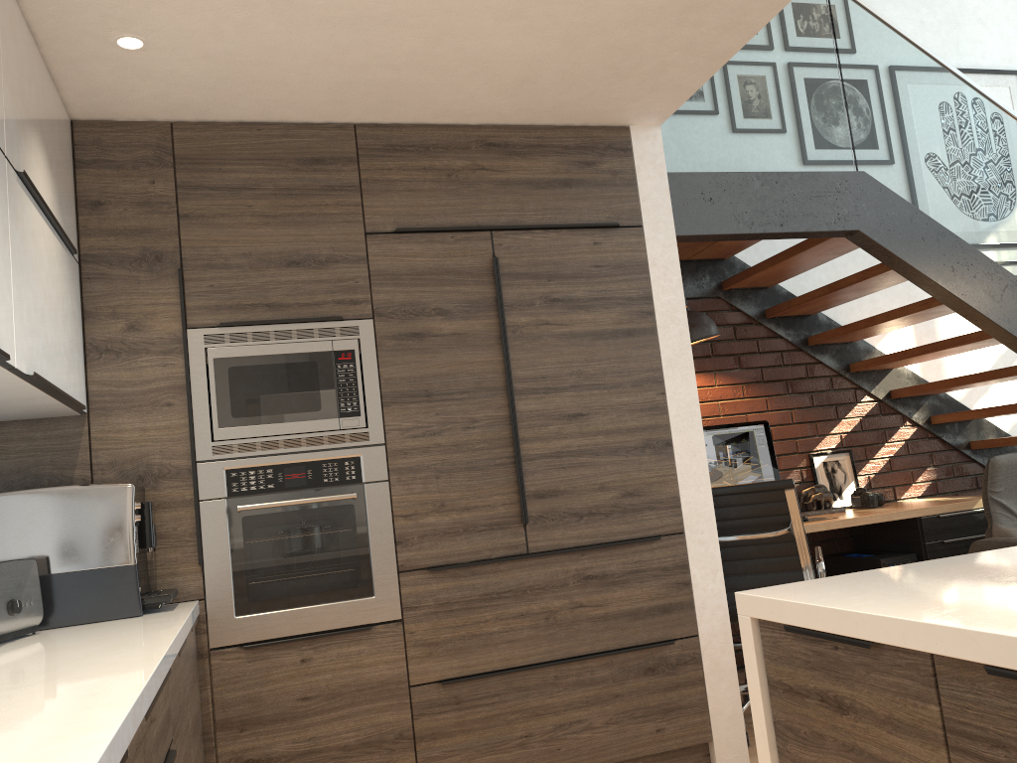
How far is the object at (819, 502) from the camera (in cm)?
477.2
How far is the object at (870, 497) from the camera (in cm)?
482.4
